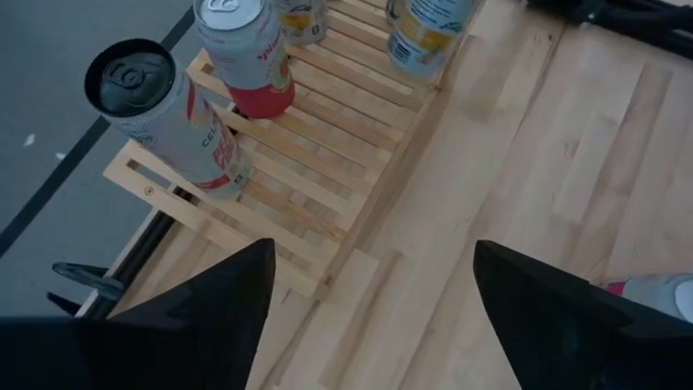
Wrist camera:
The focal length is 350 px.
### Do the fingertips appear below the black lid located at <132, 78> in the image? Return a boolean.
true

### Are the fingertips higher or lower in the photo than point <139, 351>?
higher

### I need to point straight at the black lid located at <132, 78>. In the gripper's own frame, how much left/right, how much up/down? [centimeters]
left 14.0 cm, up 5.2 cm

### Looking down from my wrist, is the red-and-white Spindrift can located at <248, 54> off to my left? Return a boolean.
true

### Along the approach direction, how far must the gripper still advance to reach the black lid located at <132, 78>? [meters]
0.124 m

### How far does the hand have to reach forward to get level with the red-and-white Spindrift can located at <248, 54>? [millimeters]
203 mm

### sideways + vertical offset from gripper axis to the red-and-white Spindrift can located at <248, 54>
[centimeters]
left 9.1 cm, up 6.8 cm

